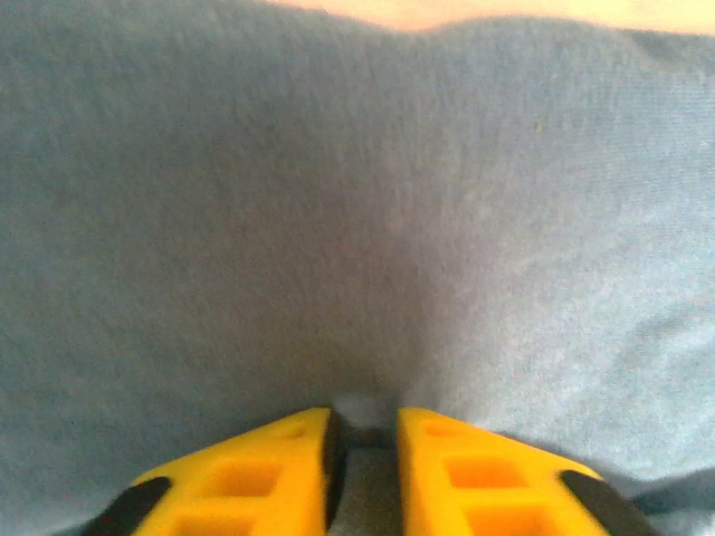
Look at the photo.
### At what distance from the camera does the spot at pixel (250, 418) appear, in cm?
9.1 cm from the camera.

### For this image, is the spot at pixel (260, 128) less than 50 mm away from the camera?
no

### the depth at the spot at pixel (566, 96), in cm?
Depth: 8.7 cm.

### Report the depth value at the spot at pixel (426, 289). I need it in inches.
Depth: 3.7 in.

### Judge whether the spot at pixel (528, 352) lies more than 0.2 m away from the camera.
no

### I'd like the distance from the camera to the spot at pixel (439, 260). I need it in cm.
That's 9.1 cm.

